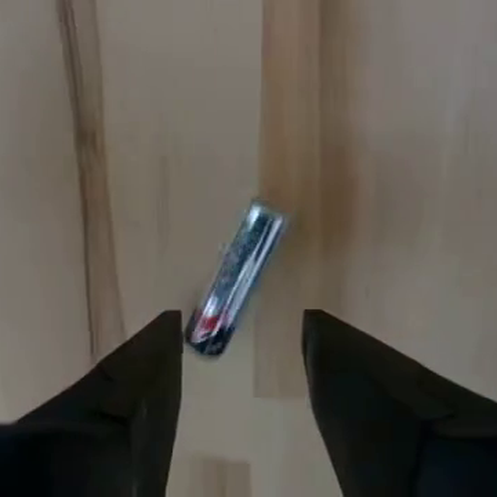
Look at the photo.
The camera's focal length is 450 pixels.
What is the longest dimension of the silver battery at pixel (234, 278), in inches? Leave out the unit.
2.0

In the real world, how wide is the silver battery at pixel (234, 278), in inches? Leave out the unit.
0.5

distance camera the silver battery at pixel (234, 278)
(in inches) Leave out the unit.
5.2

